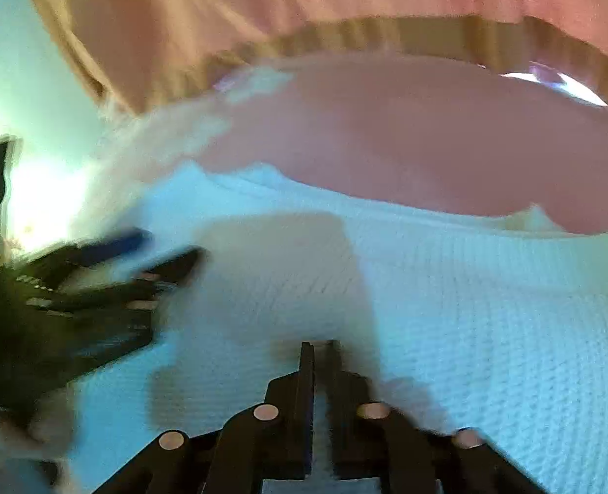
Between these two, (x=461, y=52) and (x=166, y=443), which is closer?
(x=166, y=443)

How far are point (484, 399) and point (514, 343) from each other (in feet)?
0.094

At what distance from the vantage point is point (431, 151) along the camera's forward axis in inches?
8.79

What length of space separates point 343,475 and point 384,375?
2.17 inches

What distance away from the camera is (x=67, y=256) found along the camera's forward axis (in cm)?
16.4

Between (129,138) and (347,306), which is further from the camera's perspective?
(129,138)

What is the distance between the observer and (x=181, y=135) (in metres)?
0.406

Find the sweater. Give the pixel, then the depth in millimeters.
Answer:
[514, 316], 110 millimeters

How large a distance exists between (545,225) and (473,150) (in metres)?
0.100

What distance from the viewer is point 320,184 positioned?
0.231m

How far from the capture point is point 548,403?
8.1cm

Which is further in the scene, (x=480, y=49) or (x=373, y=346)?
(x=480, y=49)

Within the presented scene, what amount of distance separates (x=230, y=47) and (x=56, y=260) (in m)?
0.426

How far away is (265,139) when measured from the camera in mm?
308

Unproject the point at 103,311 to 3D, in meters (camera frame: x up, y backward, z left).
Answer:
(-0.026, -0.112, 0.090)

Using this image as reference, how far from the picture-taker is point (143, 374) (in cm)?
14.2

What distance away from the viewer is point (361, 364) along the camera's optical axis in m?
0.119

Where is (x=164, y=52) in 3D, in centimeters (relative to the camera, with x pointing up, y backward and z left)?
(36.4, -43.2, 25.7)
